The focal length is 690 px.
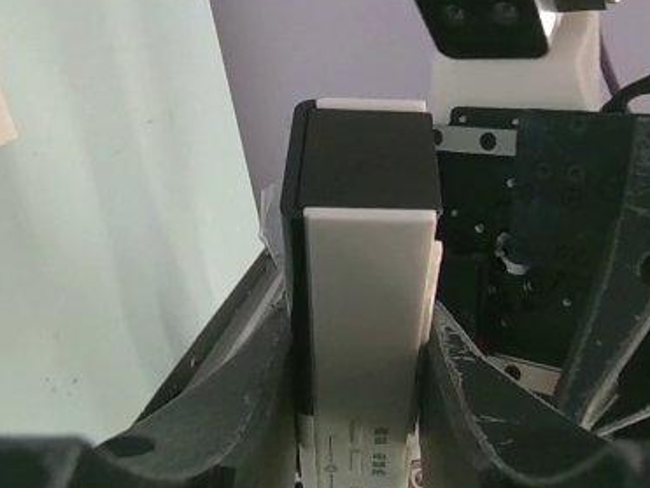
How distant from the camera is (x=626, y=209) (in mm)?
176

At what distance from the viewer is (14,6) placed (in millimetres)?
380

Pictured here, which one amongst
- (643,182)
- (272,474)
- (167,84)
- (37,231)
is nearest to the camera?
(272,474)

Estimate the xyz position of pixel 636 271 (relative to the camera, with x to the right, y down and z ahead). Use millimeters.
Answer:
(79, 7, 170)

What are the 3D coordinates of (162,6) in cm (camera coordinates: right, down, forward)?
(-13.6, -20.0, 57.1)

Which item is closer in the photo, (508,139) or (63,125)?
(508,139)

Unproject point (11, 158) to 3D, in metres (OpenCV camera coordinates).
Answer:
(-0.163, -0.045, 0.364)

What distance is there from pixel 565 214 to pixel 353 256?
12.0cm

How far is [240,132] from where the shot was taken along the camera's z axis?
80.0 cm

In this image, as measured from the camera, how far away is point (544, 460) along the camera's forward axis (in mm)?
66

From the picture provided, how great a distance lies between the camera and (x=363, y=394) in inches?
4.71

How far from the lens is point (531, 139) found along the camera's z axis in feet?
0.67

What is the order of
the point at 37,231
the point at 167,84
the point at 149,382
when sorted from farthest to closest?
the point at 167,84 > the point at 149,382 > the point at 37,231

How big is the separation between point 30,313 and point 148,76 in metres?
0.23

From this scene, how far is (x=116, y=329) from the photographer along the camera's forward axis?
0.45 meters

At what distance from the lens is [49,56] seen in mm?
406

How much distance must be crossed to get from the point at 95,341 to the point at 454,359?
357 millimetres

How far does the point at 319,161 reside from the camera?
0.334 feet

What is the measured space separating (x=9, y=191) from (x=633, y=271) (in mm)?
308

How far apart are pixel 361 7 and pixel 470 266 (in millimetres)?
575

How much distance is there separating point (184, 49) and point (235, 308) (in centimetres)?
24.4

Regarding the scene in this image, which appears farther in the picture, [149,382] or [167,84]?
[167,84]

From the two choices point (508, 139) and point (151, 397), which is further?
point (151, 397)
